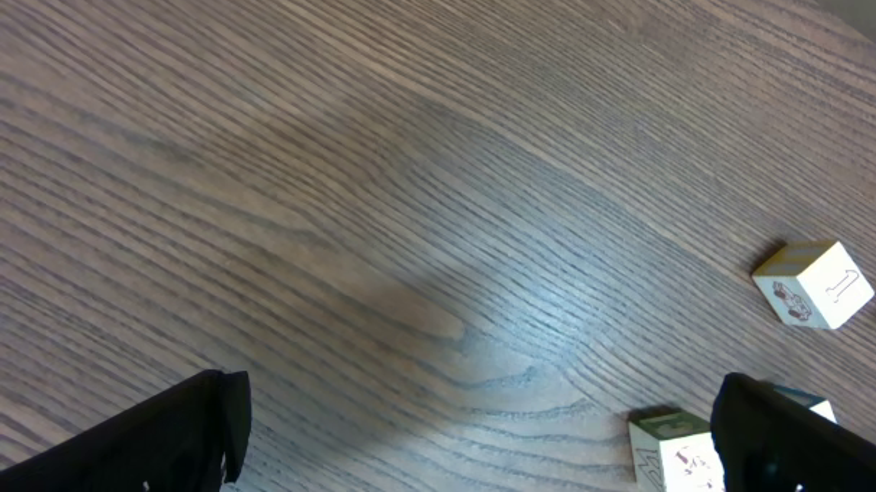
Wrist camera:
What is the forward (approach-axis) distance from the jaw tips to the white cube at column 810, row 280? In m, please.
Approx. 0.112 m.
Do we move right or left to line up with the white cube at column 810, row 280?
Right, that's it.
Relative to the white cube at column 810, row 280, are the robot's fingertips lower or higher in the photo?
In the photo, the robot's fingertips appear lower than the white cube at column 810, row 280.
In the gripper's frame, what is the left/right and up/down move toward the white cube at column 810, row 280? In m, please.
Move the gripper 0.159 m right and 0.041 m down.
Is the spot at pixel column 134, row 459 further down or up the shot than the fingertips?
In the shot, the spot at pixel column 134, row 459 appears further down.
